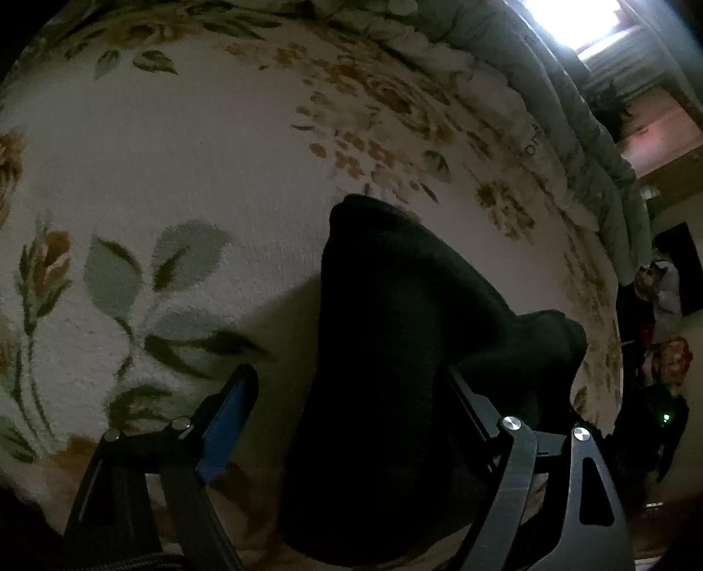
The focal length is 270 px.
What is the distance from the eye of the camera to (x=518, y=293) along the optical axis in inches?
10.14

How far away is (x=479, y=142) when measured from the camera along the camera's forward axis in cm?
34.0

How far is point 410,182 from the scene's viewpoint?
0.733 feet

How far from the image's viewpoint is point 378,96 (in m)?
0.251

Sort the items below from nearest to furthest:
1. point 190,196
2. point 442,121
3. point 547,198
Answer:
1. point 190,196
2. point 442,121
3. point 547,198

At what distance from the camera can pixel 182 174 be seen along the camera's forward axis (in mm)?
135

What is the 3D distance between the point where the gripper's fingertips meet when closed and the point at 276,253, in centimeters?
7.3

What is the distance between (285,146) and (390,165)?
0.096m

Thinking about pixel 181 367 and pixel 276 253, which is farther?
pixel 276 253

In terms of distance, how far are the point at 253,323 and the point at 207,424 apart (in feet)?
0.216

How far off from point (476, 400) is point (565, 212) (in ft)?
2.256

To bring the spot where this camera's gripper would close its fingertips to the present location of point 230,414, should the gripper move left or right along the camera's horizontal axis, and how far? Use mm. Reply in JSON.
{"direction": "left", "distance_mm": 42}

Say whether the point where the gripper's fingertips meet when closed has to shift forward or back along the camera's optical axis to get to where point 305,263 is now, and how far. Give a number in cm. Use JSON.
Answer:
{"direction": "forward", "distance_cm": 2.5}

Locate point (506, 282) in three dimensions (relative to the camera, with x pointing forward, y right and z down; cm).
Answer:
(25.1, 17.0, -1.4)

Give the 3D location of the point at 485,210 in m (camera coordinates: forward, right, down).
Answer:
(0.276, 0.164, -0.100)

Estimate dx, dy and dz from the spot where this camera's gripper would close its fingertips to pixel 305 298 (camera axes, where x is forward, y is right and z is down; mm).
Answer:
(19, -22, -33)

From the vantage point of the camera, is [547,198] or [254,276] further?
[547,198]

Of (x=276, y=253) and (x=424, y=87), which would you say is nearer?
(x=276, y=253)

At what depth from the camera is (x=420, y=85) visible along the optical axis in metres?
0.314

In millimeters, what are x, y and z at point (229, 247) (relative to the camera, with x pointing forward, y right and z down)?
(138, -64, -26)

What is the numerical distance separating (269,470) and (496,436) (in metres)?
0.103

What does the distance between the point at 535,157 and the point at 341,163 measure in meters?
0.490

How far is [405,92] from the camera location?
284mm

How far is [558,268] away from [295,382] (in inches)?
18.02

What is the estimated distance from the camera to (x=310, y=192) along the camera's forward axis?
0.173m

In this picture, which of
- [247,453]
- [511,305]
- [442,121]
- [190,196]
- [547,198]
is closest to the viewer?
[247,453]

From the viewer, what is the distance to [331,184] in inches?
7.18
